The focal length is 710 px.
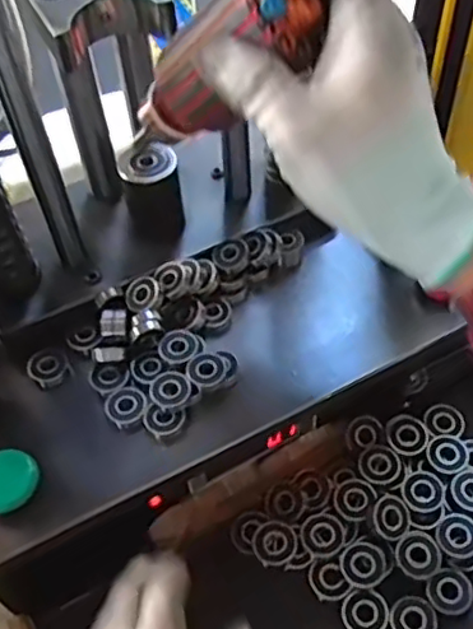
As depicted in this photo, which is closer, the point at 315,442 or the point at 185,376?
the point at 185,376

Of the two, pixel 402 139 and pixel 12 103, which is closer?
pixel 402 139

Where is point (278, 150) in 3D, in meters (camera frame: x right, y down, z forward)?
(0.018, -0.070, 0.310)

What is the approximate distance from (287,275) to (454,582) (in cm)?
24.5

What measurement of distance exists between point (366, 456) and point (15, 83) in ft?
1.107

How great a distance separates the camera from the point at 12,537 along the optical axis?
0.416 meters

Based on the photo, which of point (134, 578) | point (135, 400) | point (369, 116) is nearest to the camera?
point (369, 116)

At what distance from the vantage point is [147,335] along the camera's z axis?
469 mm

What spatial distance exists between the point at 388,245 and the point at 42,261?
0.269 meters

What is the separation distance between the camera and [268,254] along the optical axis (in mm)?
504

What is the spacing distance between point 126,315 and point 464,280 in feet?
0.769

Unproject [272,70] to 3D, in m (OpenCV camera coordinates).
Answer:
(0.016, -0.105, 0.312)

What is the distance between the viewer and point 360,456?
523 millimetres

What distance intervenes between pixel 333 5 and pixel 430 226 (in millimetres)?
101

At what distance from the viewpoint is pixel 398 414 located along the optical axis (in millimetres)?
545

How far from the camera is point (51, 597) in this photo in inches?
18.44

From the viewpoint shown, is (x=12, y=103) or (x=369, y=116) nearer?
(x=369, y=116)

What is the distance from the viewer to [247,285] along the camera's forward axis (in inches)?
19.99

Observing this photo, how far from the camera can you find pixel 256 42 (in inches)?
12.45

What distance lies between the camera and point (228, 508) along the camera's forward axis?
52.1 cm

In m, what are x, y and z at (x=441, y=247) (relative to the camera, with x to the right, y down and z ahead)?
(0.089, -0.029, 0.307)

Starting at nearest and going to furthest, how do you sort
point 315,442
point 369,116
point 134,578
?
1. point 369,116
2. point 134,578
3. point 315,442

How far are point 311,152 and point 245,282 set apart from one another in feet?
0.702
